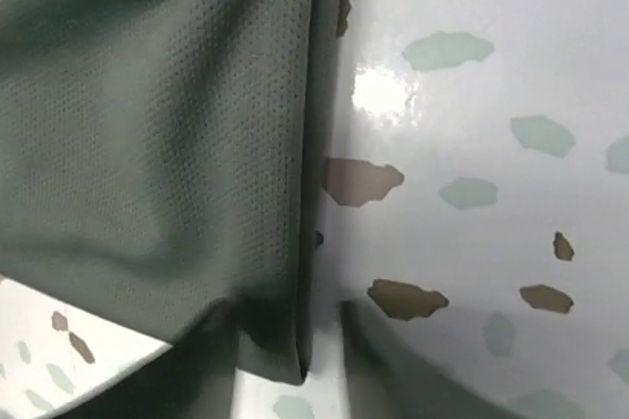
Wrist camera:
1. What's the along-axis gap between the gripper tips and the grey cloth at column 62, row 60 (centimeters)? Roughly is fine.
~5 cm
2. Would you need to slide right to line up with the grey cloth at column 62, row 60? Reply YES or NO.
NO
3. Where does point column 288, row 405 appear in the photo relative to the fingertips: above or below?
below
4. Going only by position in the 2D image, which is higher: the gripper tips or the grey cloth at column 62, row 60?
the grey cloth at column 62, row 60
